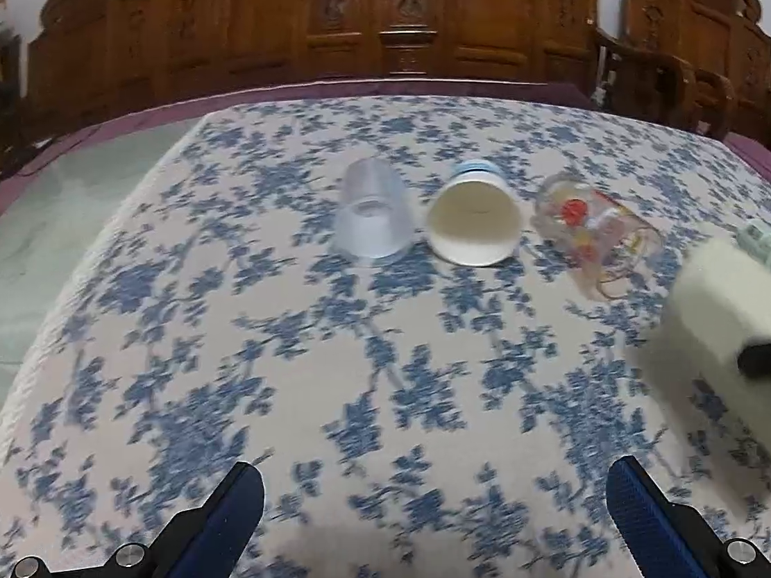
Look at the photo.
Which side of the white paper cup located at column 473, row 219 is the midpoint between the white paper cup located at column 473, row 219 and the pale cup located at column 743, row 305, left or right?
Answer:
right
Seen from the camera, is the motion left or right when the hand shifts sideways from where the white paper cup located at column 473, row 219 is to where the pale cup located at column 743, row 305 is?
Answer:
right
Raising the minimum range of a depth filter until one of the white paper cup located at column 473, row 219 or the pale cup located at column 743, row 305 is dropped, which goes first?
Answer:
the pale cup
